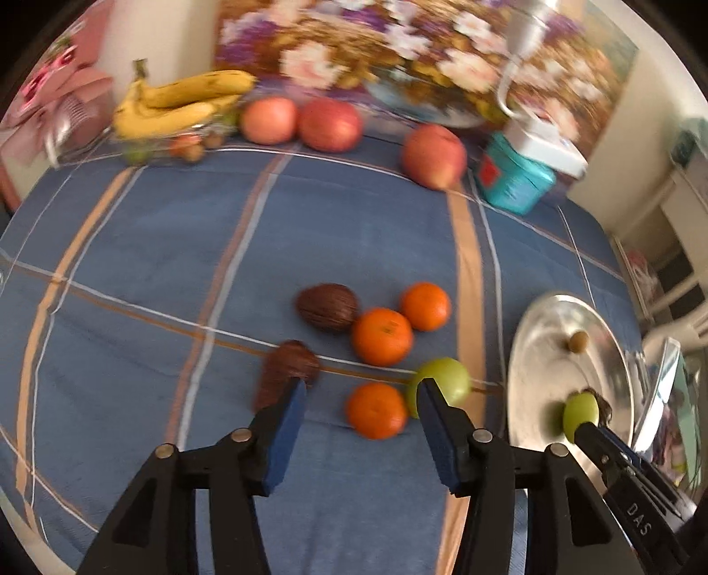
In three-dimensional space, how far apart are point (x=452, y=355) and point (x=354, y=378) (m)? Answer in a sentence.
=> That's roughly 0.08 m.
Say which is more distant from the camera: point (x=452, y=355) or point (x=481, y=200). Answer in a sentence.
=> It would be point (x=481, y=200).
For this image, determine the depth of point (x=477, y=450). Measure in m. Tell me briefly.
=> Roughly 0.07 m.
What's the extra depth of point (x=264, y=143) beyond point (x=354, y=378) (m)? Answer in a sentence.
=> Point (x=264, y=143) sits 0.09 m further back.
How far into the scene is point (x=559, y=308), counting from the camera (m)? Tell me briefly.
=> Close to 0.22 m.
need distance point (x=264, y=143) to point (x=477, y=450)
Measure in m. Tell me briefly.
=> Somewhere around 0.35 m.
Measure point (x=481, y=200) to point (x=388, y=440), straight line. Measure in m. Answer in a sentence.
=> They're about 0.29 m apart.
please estimate depth for point (x=388, y=440)
Measure in m. Tell me briefly.
=> Somewhere near 0.17 m.
